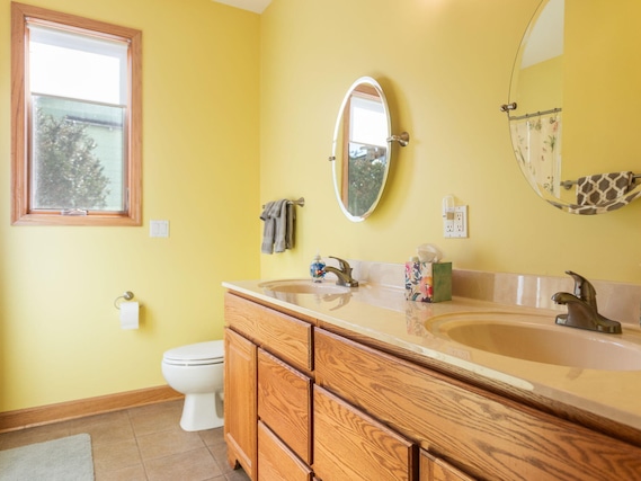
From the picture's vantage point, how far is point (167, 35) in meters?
2.70

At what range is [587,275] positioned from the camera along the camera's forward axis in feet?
3.52

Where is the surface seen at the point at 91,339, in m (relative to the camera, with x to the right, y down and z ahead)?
(-1.37, 0.60, 2.53)

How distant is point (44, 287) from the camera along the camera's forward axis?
242 cm

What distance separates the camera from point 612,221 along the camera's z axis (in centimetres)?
102

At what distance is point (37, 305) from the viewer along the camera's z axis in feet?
7.89

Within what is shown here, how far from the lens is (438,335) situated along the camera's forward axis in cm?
89

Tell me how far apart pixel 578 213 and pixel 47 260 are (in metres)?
2.63

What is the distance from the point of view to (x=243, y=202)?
2986 millimetres

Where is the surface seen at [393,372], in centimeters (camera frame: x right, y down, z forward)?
(16, 28, 87)

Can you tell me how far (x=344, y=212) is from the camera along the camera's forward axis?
2054 mm

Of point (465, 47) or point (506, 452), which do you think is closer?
point (506, 452)

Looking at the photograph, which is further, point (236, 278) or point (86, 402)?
point (236, 278)

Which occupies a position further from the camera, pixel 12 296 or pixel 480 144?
pixel 12 296

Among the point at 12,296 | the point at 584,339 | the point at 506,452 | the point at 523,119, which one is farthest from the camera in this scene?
the point at 12,296

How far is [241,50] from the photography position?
2945 millimetres

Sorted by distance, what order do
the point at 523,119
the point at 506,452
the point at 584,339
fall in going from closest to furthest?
the point at 506,452, the point at 584,339, the point at 523,119

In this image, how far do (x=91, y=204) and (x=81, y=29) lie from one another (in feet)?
3.40

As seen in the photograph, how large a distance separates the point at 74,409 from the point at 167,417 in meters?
0.54

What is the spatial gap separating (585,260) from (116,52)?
281 centimetres

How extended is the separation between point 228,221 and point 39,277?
114 centimetres

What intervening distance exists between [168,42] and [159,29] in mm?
85

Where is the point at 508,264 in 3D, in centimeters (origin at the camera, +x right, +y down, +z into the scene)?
(59, 7, 128)
